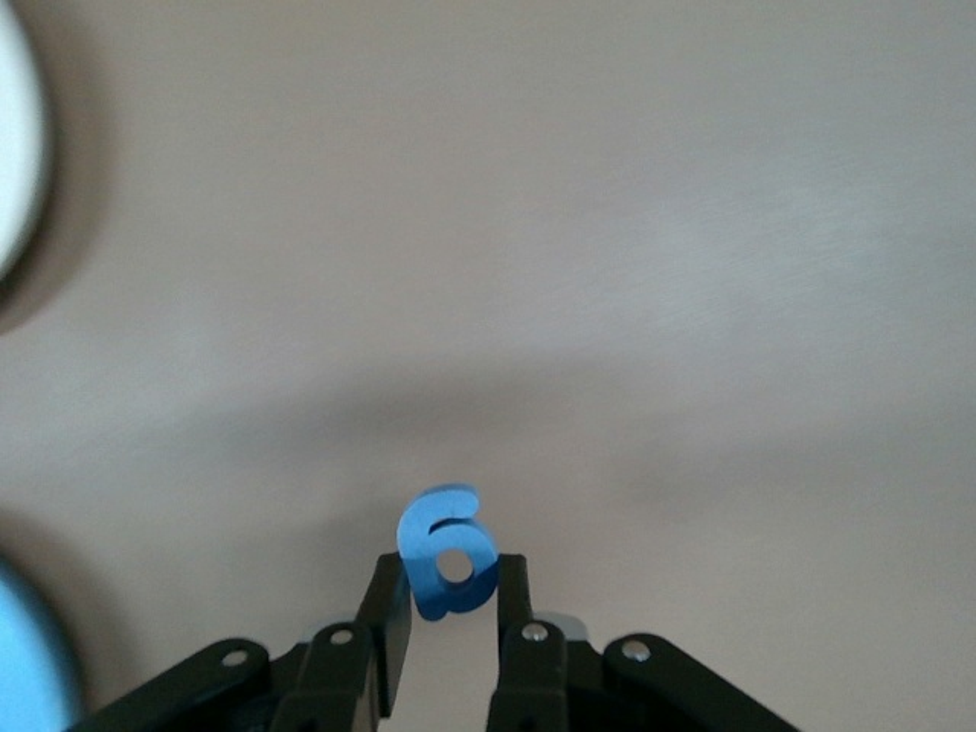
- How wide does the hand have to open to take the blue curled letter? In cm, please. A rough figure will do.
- 2cm.
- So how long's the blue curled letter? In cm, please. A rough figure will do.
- 3cm.
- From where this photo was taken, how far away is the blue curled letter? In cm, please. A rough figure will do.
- 15cm.
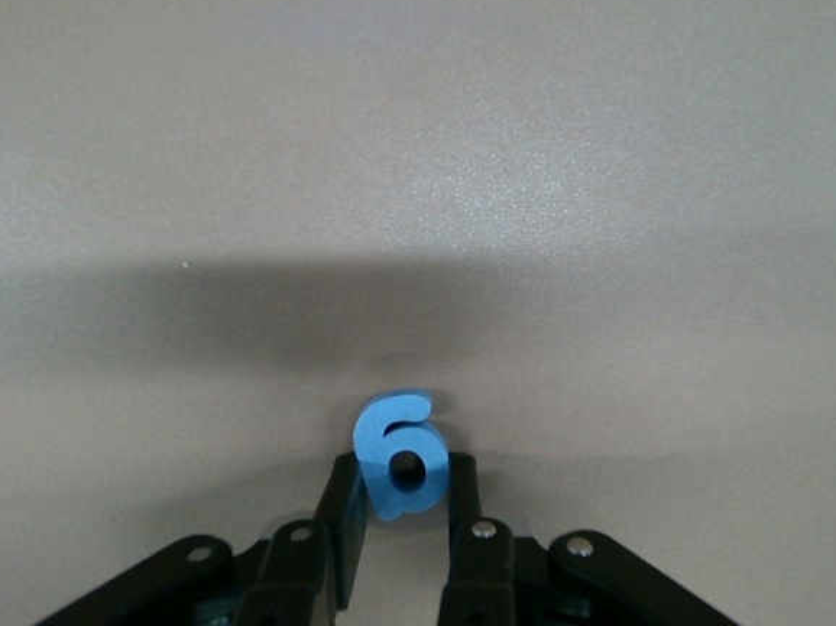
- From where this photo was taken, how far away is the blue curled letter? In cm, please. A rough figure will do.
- 15cm.
